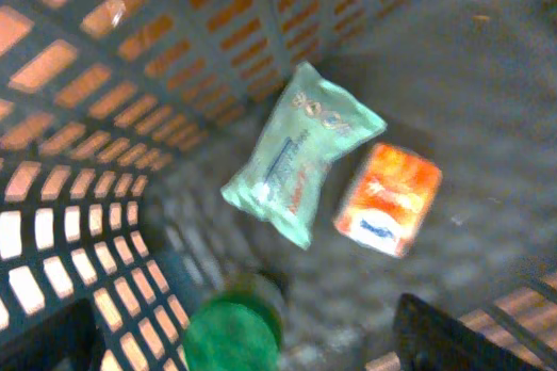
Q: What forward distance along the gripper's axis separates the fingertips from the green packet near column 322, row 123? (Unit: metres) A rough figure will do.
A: 0.17
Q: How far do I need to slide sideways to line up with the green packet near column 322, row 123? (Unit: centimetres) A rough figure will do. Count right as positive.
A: 5
